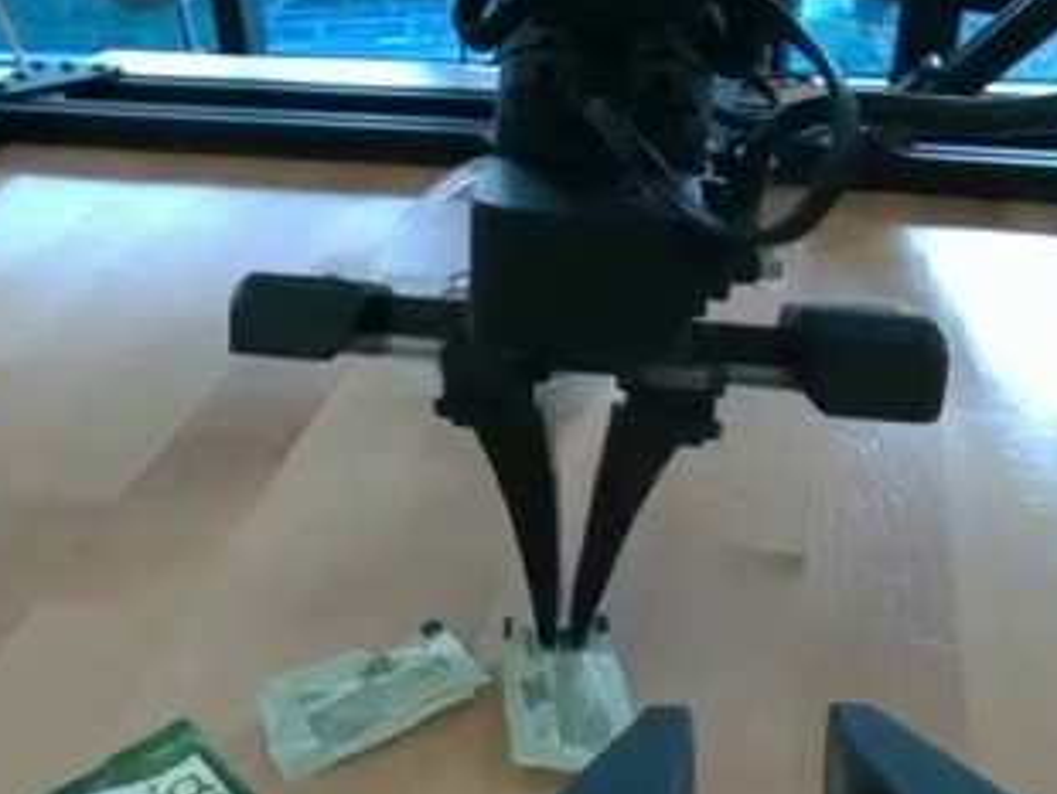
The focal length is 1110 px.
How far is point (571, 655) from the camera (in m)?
0.321
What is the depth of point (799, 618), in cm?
33.8
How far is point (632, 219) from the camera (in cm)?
23.1
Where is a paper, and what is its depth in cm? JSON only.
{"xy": [356, 700], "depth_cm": 30.9}
